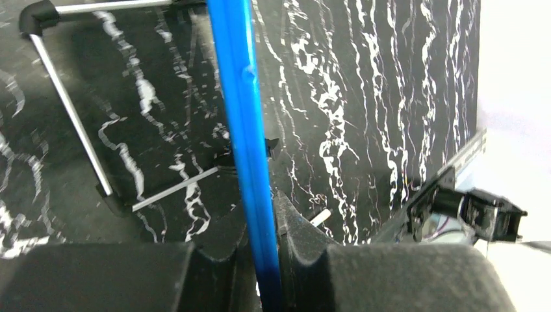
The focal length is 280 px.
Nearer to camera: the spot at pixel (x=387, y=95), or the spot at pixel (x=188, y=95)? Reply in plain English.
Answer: Looks like the spot at pixel (x=188, y=95).
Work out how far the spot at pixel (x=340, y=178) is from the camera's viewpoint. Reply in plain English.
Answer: Close to 412 millimetres.
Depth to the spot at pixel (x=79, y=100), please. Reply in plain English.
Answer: 208 millimetres or so.
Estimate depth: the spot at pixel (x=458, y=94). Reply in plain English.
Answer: Roughly 607 millimetres from the viewpoint.
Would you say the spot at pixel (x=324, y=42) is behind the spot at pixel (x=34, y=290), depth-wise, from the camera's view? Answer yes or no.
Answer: Yes
